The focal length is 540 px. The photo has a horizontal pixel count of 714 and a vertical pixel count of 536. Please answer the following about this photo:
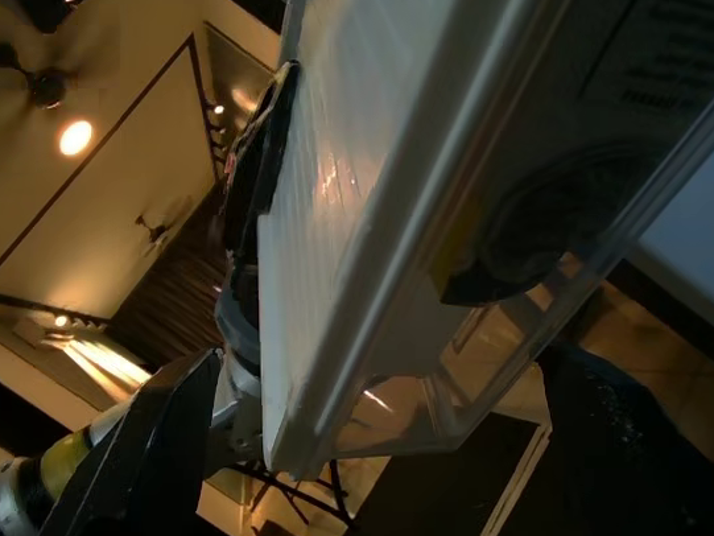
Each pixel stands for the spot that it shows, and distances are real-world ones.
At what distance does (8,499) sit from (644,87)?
0.33 m

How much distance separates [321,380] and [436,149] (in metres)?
0.06

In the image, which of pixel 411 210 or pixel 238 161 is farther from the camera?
pixel 238 161

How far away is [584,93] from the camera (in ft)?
0.26

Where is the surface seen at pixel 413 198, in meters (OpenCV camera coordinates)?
(0.009, -0.011, 0.087)

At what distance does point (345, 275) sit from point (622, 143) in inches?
1.98

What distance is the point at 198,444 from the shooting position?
92 mm

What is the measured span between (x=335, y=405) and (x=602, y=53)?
82 mm

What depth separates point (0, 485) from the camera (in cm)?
27.5

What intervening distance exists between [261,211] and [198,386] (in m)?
0.12

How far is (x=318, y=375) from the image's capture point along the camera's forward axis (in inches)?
4.39

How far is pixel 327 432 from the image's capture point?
0.12 metres

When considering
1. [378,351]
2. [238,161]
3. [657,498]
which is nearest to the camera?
[657,498]

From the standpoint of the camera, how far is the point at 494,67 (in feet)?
0.24

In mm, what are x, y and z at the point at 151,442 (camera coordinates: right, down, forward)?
(-29, 25, 74)

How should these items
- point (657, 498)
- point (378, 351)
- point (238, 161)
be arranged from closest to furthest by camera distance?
point (657, 498) → point (378, 351) → point (238, 161)

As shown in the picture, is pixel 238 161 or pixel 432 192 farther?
pixel 238 161

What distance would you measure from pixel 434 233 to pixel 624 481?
0.05 metres

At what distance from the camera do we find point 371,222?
0.299 feet

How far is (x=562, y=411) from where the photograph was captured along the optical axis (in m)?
0.10

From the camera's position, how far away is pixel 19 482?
0.899 feet

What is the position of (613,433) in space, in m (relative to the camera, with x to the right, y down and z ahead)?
(0.038, 0.025, 0.081)

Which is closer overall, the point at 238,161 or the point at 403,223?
the point at 403,223
